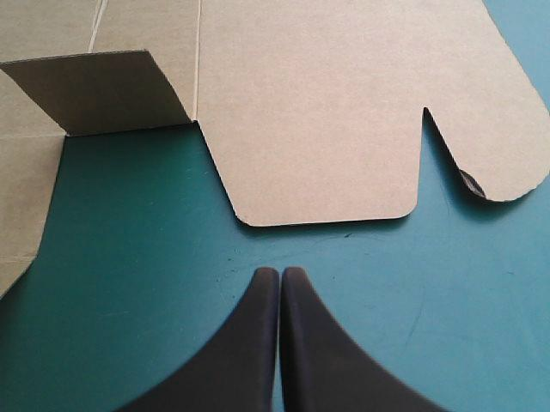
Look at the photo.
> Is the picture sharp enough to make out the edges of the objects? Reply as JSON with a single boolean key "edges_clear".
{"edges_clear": true}
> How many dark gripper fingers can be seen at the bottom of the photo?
There are two dark gripper fingers at the bottom.
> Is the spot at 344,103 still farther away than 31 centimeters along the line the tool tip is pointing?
no
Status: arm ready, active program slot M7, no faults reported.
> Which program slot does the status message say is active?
The active program slot is M7.
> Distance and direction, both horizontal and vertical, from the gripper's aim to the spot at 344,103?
right 5.5 centimeters, up 1.4 centimeters
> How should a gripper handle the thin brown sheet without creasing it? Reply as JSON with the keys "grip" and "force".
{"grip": "pinch a flat edge or flap", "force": "gentle"}
